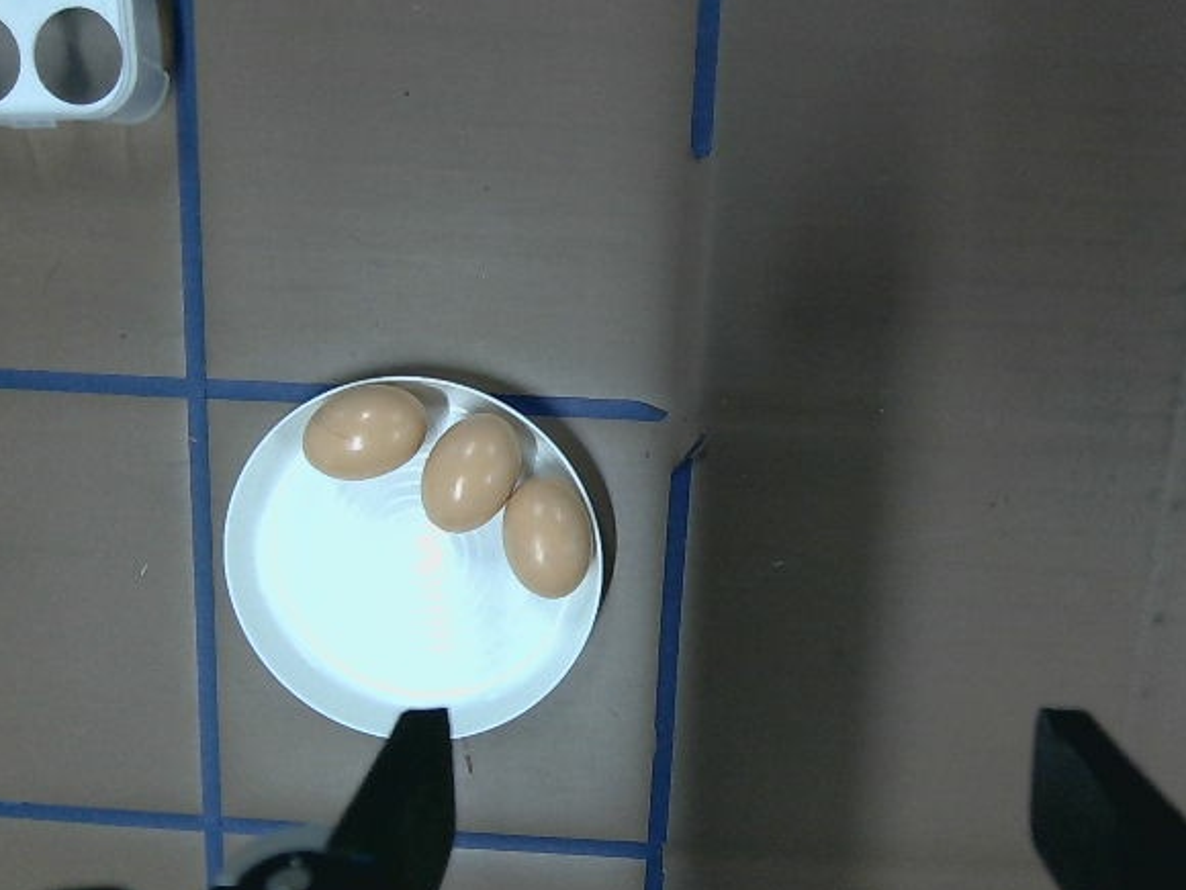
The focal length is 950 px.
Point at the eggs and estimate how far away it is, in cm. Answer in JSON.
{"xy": [471, 471], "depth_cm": 42.1}
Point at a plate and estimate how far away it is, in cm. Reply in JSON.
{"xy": [383, 620], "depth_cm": 47.3}
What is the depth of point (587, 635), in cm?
45.9
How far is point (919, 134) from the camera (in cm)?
42.5
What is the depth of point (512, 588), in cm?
46.8
